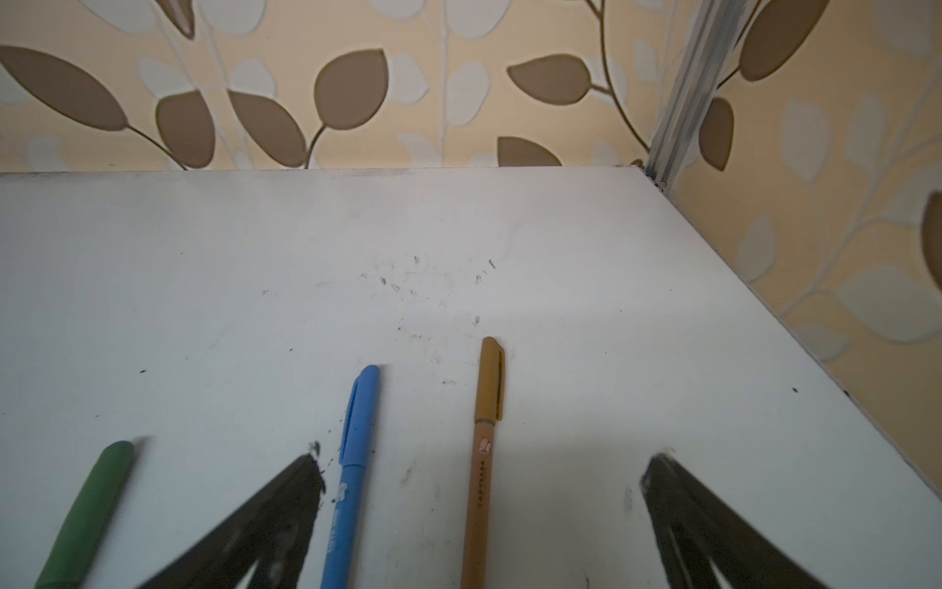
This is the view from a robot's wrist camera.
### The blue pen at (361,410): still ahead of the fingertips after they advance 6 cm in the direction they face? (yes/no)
yes

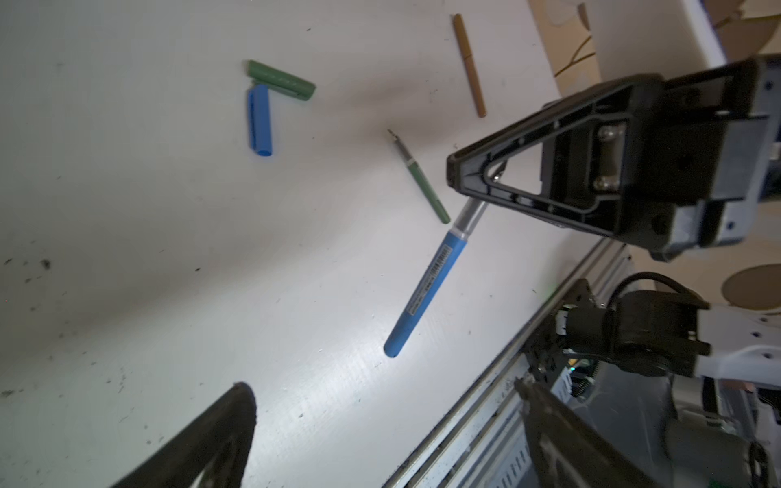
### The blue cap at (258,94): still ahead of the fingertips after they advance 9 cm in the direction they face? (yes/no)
yes

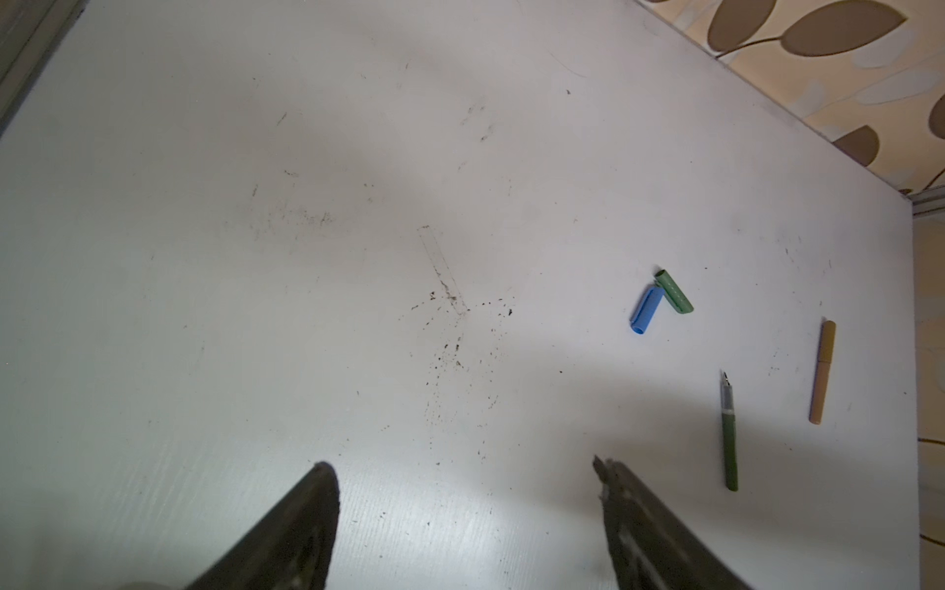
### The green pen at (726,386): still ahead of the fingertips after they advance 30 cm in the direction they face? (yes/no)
no

